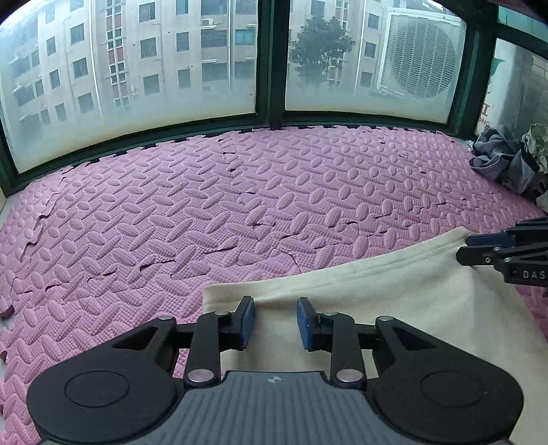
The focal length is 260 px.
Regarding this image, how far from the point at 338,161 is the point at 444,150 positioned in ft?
1.059

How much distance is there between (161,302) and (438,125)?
2.707 ft

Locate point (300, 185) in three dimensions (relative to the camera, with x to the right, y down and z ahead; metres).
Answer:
(0.029, -0.066, 0.298)

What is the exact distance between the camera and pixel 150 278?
19.2 cm

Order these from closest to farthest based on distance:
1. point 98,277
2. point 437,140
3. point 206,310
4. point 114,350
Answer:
point 114,350, point 206,310, point 98,277, point 437,140

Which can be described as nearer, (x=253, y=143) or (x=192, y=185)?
(x=192, y=185)

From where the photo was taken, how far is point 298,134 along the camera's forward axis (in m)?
0.420

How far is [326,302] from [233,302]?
6.5 cm

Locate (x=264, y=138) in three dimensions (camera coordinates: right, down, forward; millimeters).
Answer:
(-18, -172, 402)

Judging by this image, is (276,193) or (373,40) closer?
(276,193)

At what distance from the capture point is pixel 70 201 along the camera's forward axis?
266 millimetres

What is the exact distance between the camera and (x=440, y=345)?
6.5 centimetres

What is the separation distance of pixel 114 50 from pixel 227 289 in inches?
18.24

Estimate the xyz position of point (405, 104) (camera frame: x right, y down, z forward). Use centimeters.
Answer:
(34.7, -36.5, 54.6)

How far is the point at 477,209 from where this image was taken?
29.2 centimetres

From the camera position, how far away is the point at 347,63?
1.435 feet

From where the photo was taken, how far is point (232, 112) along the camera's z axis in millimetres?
454

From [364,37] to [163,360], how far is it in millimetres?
627

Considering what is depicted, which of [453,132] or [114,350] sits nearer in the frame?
[114,350]

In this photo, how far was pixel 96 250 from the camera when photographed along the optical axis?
0.684 feet

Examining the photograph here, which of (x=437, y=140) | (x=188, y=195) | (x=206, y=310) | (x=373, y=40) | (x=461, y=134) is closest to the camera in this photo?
(x=206, y=310)

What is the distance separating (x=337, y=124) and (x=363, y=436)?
550 mm

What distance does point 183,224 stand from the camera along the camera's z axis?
240 millimetres
